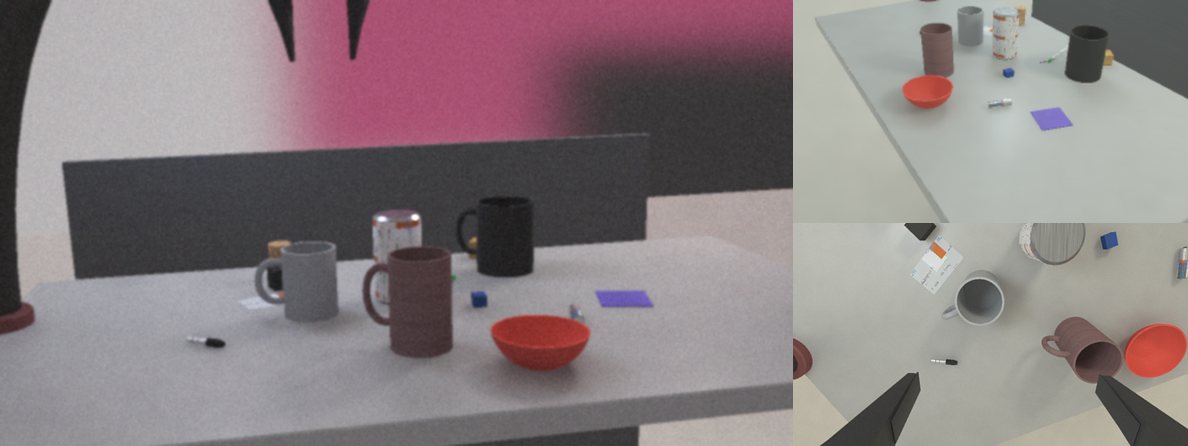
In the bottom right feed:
**Question:** Looking from the camera, how much further away is point [977, 442] than the block at pixel [920, 227], in centimeters?
**Answer:** 19.9 cm

**Question:** Looking at this photo, what's the depth of the plug at pixel [946, 361], in centimeters?
**Answer:** 45.9 cm

**Question:** From the camera, how far is point [892, 274], in centimeters?
**Answer:** 40.7 cm

**Question:** Say whether the can at pixel [1052, 239] sits closer to the lens than the mug at pixel [978, 299] does.
**Answer:** yes

